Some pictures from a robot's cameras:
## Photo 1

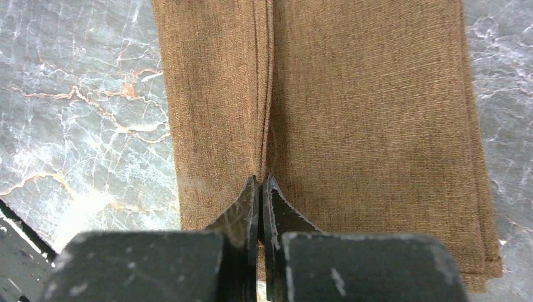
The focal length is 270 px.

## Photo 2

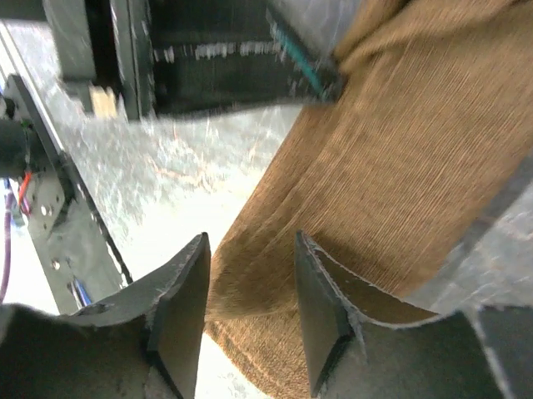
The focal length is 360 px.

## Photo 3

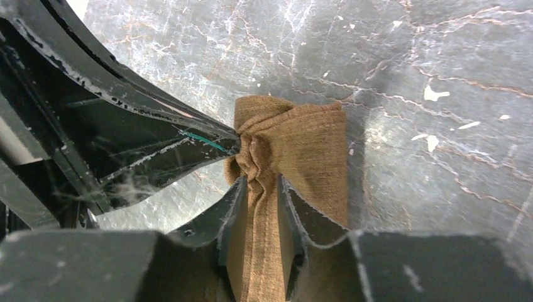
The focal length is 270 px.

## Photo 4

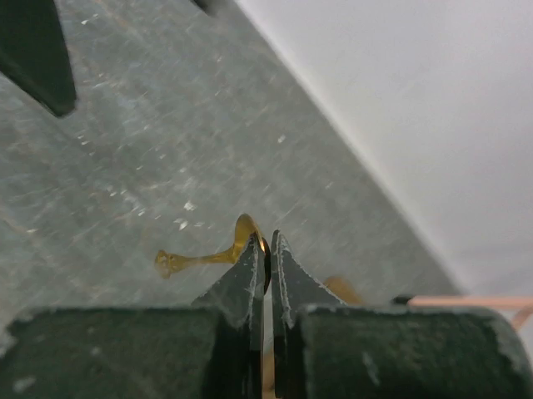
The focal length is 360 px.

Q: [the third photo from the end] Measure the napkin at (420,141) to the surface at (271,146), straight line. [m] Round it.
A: Best guess: 0.08 m.
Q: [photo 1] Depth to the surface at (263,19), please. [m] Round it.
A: It's 0.16 m away.
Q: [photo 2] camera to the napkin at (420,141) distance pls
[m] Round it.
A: The depth is 0.14 m.
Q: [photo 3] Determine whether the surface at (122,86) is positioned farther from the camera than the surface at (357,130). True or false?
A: false
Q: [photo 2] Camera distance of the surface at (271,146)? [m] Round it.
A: 0.20 m.
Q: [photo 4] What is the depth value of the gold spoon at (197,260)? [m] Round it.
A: Somewhere near 0.35 m.
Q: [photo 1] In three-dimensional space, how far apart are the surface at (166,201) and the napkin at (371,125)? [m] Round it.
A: Somewhere around 0.14 m.
